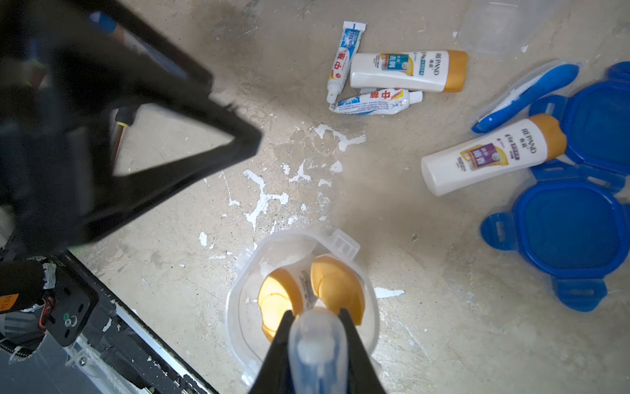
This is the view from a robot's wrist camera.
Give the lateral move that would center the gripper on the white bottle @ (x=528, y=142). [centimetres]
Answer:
Estimate: 19.5 cm to the right.
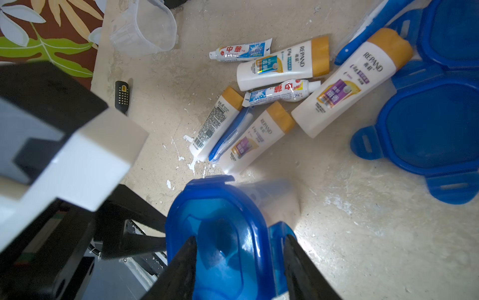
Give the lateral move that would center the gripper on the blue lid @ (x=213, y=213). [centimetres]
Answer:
Estimate: 1.6 cm to the left.
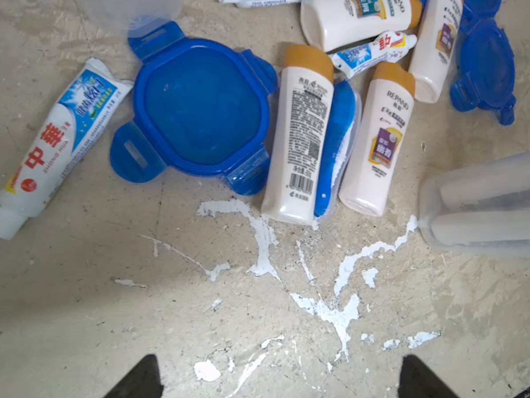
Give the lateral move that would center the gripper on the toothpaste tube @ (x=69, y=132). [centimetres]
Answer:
Estimate: 11.5 cm to the left.
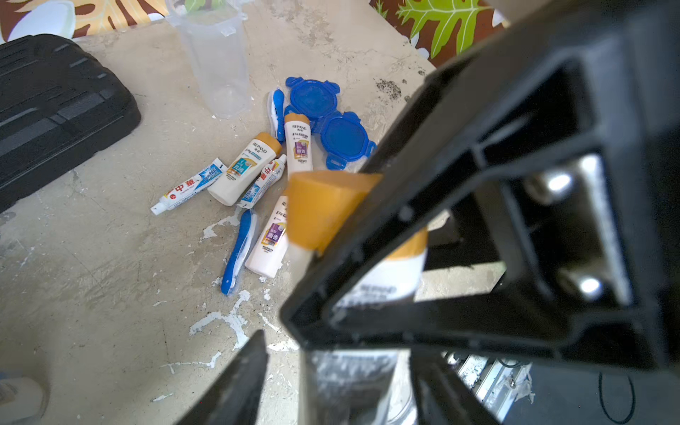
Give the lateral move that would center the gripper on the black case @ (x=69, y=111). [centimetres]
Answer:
Estimate: 30.6 cm to the left.
